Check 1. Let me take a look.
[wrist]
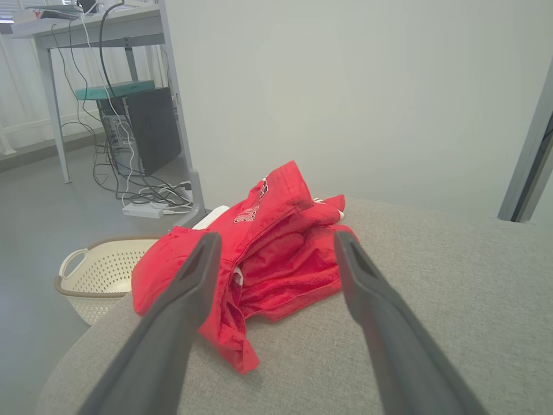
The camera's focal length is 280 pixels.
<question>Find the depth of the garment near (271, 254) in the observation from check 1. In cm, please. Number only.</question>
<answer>26.9</answer>
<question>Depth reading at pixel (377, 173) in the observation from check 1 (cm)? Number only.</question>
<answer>76.5</answer>
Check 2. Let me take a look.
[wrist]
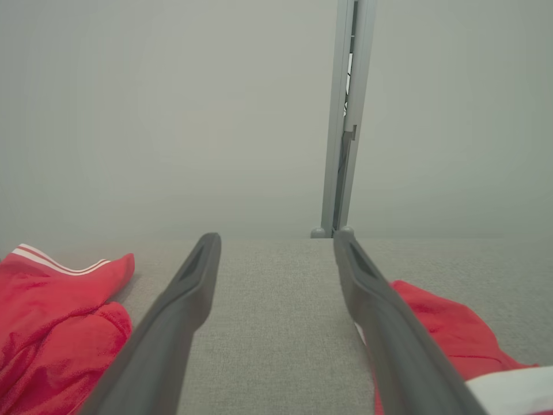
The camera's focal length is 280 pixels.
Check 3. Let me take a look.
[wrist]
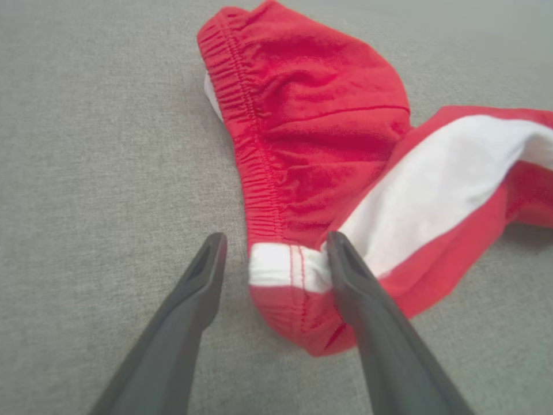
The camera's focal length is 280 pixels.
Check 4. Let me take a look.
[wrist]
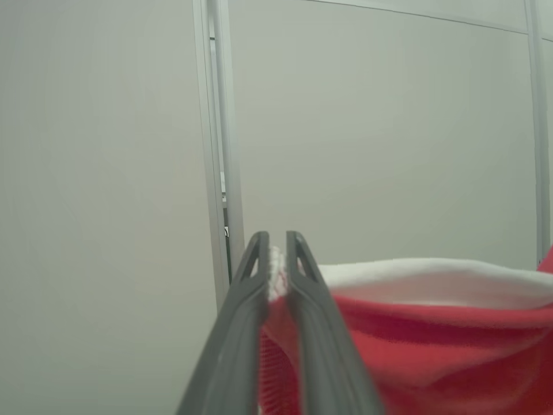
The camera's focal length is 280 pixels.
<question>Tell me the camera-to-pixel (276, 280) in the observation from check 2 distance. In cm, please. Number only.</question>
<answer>34.6</answer>
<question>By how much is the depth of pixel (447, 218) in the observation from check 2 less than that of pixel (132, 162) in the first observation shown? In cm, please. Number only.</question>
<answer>75.1</answer>
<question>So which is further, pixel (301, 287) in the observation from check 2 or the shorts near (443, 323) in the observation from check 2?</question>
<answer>pixel (301, 287) in the observation from check 2</answer>
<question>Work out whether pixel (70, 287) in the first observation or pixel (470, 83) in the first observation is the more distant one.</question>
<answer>pixel (70, 287) in the first observation</answer>
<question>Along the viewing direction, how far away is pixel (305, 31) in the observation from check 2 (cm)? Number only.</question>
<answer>57.4</answer>
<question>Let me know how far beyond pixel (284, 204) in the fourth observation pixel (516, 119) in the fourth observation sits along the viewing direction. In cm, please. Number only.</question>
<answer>17.9</answer>
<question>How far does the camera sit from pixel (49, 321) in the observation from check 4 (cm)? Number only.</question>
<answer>53.5</answer>
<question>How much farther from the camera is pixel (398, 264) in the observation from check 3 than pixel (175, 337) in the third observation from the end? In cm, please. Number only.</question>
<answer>3.4</answer>
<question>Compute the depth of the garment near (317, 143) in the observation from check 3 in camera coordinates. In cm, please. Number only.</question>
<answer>14.2</answer>
